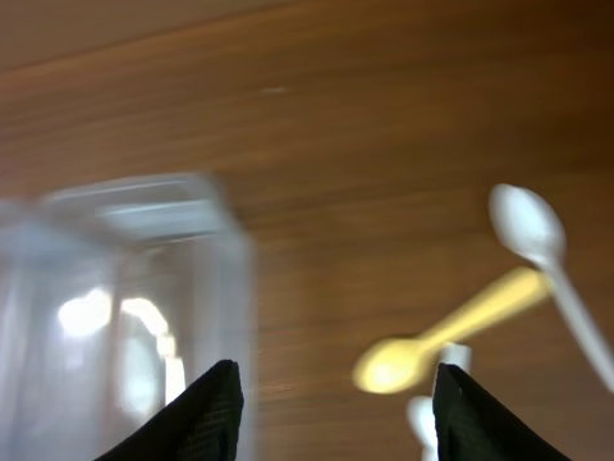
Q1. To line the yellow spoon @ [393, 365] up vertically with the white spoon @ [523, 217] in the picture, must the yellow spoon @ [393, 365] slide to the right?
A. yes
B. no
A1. A

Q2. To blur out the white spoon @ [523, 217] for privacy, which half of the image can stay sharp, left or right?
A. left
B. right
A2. A

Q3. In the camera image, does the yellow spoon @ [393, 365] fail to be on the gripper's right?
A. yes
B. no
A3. B

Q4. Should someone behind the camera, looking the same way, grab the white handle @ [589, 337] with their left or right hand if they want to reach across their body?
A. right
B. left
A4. B

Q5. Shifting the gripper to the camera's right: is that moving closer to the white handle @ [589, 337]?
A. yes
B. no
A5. A

